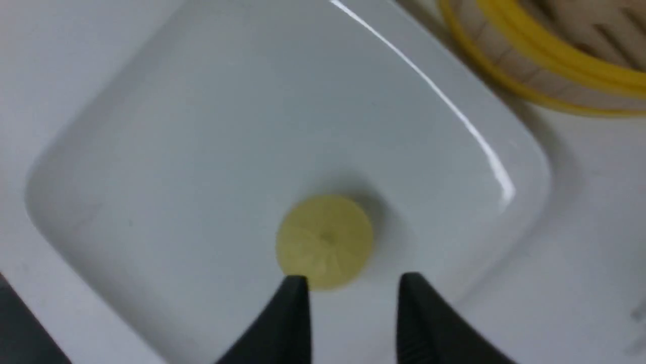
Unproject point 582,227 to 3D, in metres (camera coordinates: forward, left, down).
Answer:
(0.257, -0.139, 0.020)

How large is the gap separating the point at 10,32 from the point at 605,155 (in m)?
0.375

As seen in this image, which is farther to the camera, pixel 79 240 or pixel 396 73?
pixel 79 240

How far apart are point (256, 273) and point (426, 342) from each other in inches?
8.07

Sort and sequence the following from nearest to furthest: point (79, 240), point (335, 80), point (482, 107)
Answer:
point (482, 107) < point (335, 80) < point (79, 240)

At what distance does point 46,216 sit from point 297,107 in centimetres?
17.7

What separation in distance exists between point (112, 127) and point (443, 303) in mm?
260

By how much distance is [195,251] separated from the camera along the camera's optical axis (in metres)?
0.283

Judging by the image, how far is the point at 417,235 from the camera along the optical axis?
10.43 inches

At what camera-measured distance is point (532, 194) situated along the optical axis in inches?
9.80

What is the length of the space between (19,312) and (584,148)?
14.50 inches

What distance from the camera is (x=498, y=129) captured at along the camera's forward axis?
24.3 cm

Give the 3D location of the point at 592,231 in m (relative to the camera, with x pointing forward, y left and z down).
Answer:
(0.256, -0.145, 0.023)

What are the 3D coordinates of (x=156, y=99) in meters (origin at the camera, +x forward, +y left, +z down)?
(0.286, 0.110, -0.057)

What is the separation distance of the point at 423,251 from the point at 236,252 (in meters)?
0.112

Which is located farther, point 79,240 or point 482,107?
point 79,240

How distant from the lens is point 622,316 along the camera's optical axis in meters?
0.256

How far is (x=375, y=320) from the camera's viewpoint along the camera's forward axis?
0.269 m

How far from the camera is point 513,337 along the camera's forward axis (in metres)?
0.263

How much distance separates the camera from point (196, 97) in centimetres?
28.2

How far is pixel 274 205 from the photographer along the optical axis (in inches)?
10.89

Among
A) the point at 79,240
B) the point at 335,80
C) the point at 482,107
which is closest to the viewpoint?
the point at 482,107

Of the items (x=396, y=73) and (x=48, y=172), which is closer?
(x=396, y=73)
